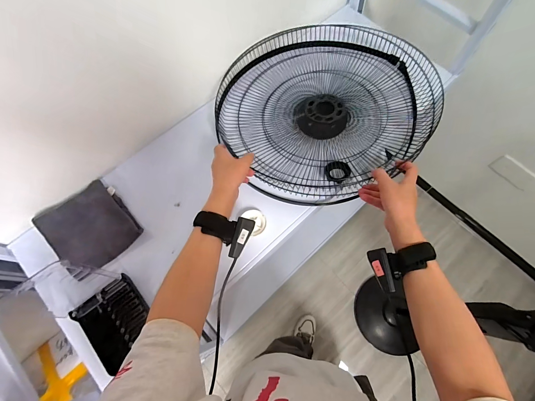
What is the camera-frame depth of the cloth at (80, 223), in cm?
54.1
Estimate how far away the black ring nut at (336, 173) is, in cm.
55.8
